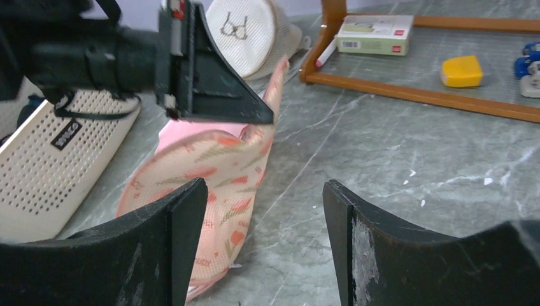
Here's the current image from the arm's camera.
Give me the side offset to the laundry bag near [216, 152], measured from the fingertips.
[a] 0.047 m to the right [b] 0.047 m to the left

b

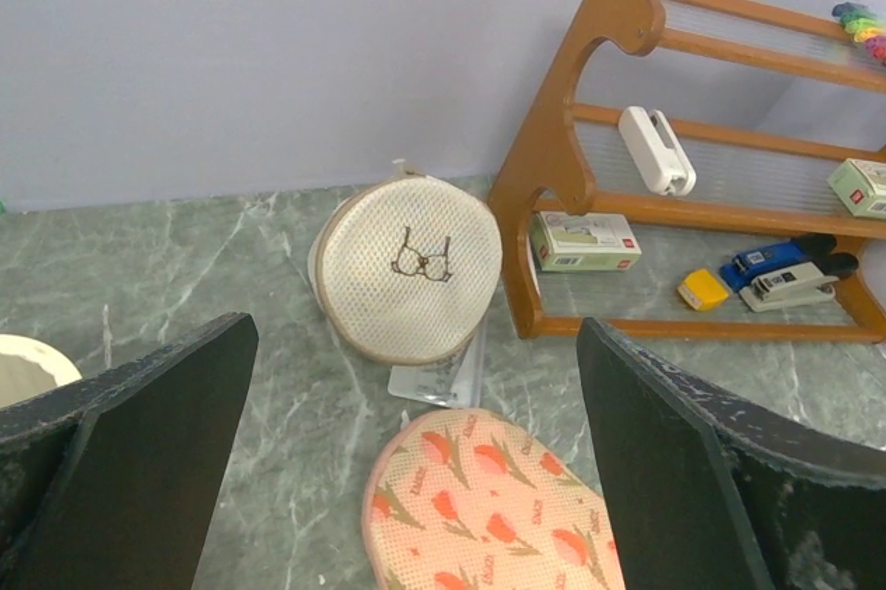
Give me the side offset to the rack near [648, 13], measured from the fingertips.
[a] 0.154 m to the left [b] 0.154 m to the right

b

